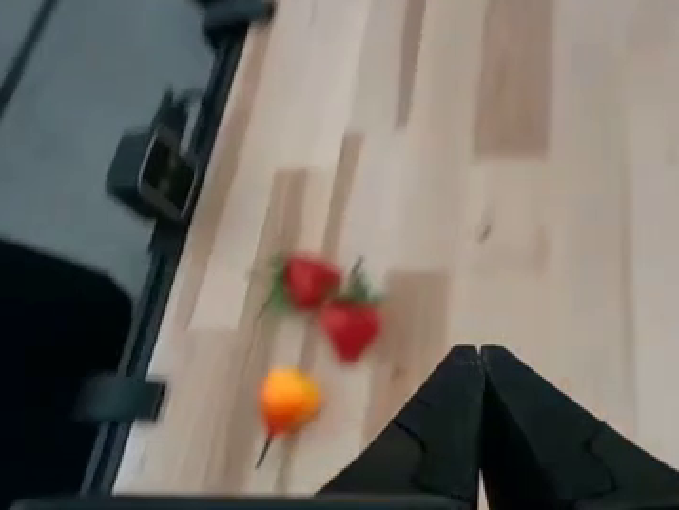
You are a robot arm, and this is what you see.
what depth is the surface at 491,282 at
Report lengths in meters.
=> About 0.330m
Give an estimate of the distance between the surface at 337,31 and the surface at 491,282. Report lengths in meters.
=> About 0.236m
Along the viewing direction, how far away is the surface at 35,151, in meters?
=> About 1.984m
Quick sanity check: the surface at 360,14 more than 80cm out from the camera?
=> No
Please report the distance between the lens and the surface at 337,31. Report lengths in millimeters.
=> About 461mm
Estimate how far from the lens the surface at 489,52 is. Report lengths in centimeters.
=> About 40.3cm
